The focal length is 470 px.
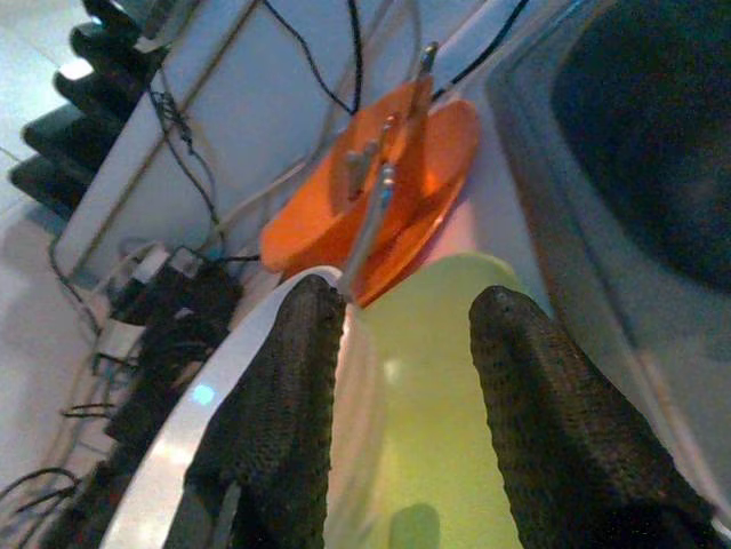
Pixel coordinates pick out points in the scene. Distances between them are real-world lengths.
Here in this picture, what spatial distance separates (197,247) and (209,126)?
0.192m

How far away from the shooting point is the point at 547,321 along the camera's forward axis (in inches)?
3.15

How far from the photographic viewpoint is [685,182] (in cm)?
35.9

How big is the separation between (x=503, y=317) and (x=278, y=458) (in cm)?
4.8

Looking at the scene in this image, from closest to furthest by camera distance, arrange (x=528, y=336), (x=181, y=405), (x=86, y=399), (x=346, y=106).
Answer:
(x=528, y=336), (x=181, y=405), (x=346, y=106), (x=86, y=399)

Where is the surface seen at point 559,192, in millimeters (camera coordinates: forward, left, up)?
(231, -97, 41)

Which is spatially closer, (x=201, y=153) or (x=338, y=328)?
(x=338, y=328)

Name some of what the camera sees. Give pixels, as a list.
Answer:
- green plate (440,376)

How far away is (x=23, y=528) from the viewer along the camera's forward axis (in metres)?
0.523

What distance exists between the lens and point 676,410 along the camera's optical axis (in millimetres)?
121

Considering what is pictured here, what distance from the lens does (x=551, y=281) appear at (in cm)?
19.1

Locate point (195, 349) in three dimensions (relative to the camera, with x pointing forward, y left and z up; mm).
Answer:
(500, 188, -82)

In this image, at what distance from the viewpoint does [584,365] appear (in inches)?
2.73

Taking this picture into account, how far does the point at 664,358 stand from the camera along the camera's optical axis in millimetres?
133

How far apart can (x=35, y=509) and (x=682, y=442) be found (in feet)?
2.220

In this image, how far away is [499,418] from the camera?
8.4 centimetres

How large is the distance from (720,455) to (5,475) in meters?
0.709

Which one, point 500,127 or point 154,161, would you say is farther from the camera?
point 154,161
